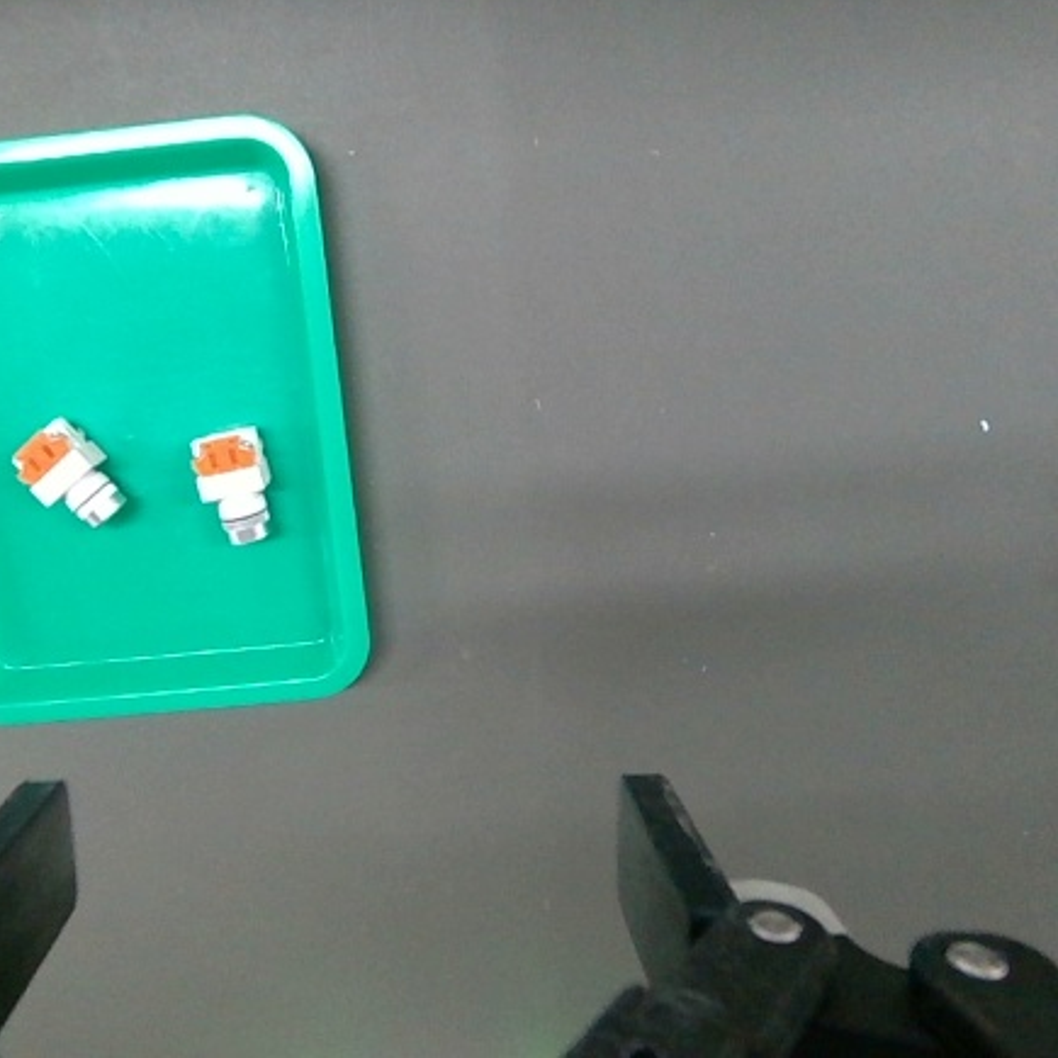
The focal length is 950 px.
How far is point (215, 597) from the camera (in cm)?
58.1
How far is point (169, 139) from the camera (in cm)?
50.1
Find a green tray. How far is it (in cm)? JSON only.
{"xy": [122, 280], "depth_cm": 54.1}
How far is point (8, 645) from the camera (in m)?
0.590
